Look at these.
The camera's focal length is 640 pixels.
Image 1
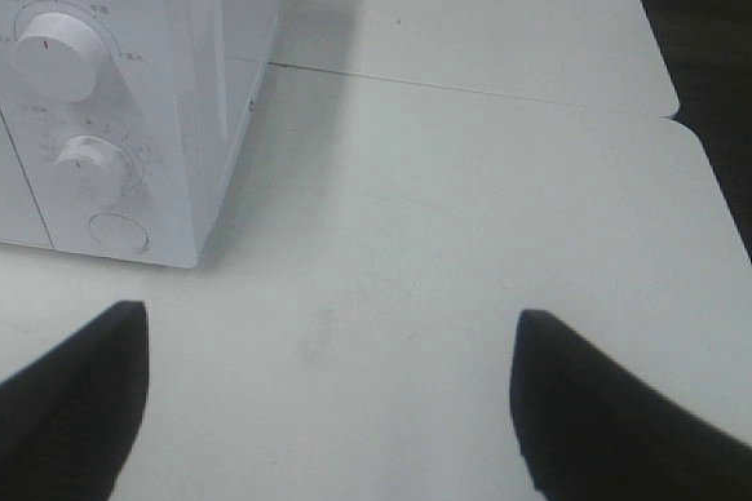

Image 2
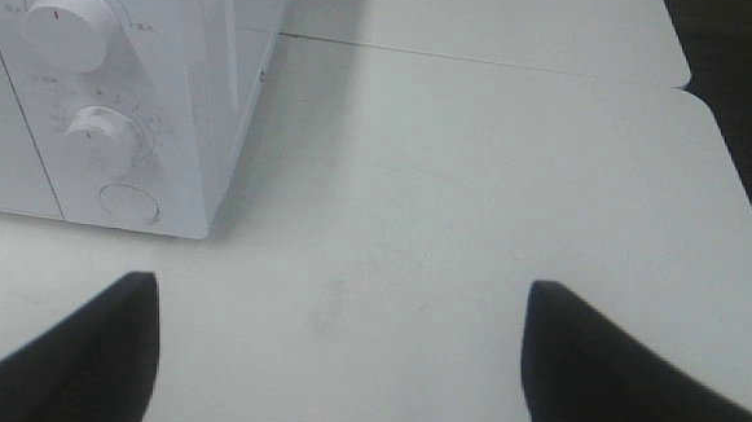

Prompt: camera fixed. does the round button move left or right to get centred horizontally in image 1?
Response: right

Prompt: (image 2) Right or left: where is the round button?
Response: left

